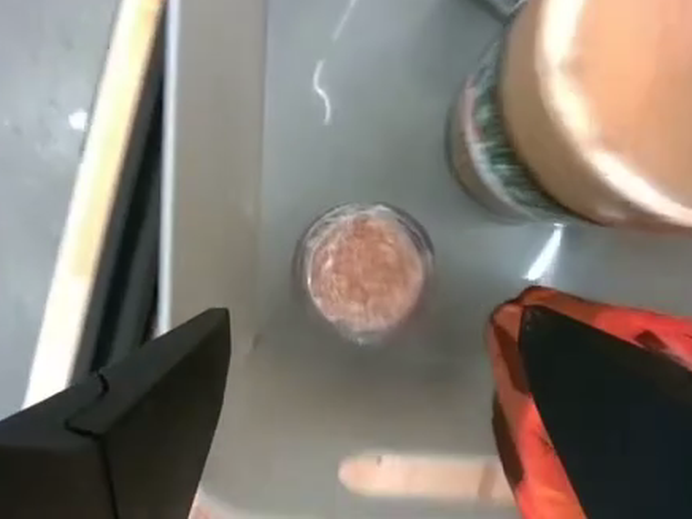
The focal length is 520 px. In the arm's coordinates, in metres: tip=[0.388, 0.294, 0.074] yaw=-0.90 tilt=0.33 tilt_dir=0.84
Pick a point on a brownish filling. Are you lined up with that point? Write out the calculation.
Brownish filling: at (364, 270)
Spot straight below the gripper: (370, 284)
Gap right in the picture ≈ -0.003 m
Gap up in the picture ≈ 0.005 m
Picture right, in the arm's axes = (cos(yaw), sin(yaw)) = (cos(-0.90), sin(-0.90)) = (0.622, -0.783)
Picture up, in the arm's axes = (-sin(yaw), cos(yaw)) = (0.783, 0.622)
Move = gap right · picture right + gap up · picture up = -0.003 · (0.622, -0.783) + 0.005 · (0.783, 0.622) = (0.002, 0.005) m
Target = tip + move = (0.388, 0.294) + (0.002, 0.005) = (0.390, 0.299) m
Distance to move = √(0.002² + 0.005²) = 0.005 m
Lined up (within 0.02 m)? 0.005 < 0.02, so yes
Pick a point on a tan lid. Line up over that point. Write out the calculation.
Tan lid: at (657, 91)
Spot straight below the gripper: (370, 284)
Gap right in the picture ≈ 0.039 m
Gap up in the picture ≈ 0.042 m
Picture right, in the arm's axes = (cos(yaw), sin(yaw)) = (cos(-0.90), sin(-0.90)) = (0.622, -0.783)
Picture up, in the arm's axes = (-sin(yaw), cos(yaw)) = (0.783, 0.622)
Move = gap right · picture right + gap up · picture up = 0.039 · (0.622, -0.783) + 0.042 · (0.783, 0.622) = (0.057, -0.004) m
Target = tip + move = (0.388, 0.294) + (0.057, -0.004) = (0.445, 0.290) m
Distance to move = √(0.057² + (-0.004)²) = 0.057 m
Lined up already (within 0.02 m)? 0.057 ≥ 0.02, so no
